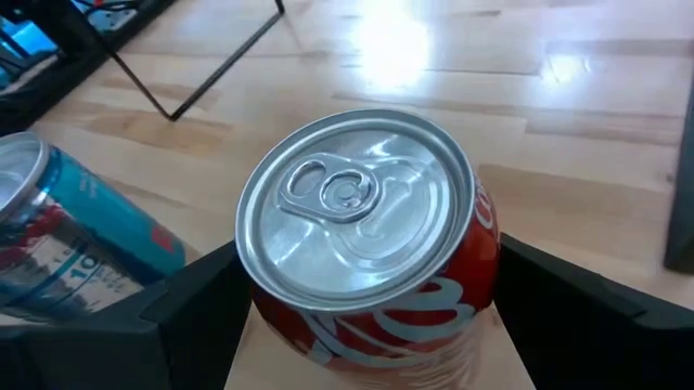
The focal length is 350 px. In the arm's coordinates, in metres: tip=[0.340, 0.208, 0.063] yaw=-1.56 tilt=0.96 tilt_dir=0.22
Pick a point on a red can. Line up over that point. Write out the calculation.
Red can: at (373, 244)
Going straight down, the gripper lands at: (382, 254)
Offset right in the image ≈ 0.005 m (measured parallel to the ground, though from here the point appears left of the landing spot)
Offset up in the image ≈ -0.012 m (measured parallel to the ground, though from here the point appears above the landing spot)
Image right, in the arm's axes = (cos(yaw), sin(yaw)) = (cos(-1.56), sin(-1.56)) = (0.011, -1.000)
Image up, in the arm's axes = (-sin(yaw), cos(yaw)) = (1.000, 0.011)
Move = offset right × image right + offset up × image up = 0.005 × (0.011, -1.000) + (-0.012) × (1.000, 0.011) = (-0.012, -0.005) m
Target = tip + move = (0.340, 0.208) + (-0.012, -0.005) = (0.328, 0.203) m
Length of the move = √((-0.012)² + (-0.005)²) = 0.013 m
Lined up already (within 0.02 m)? 0.013 < 0.02, so yes
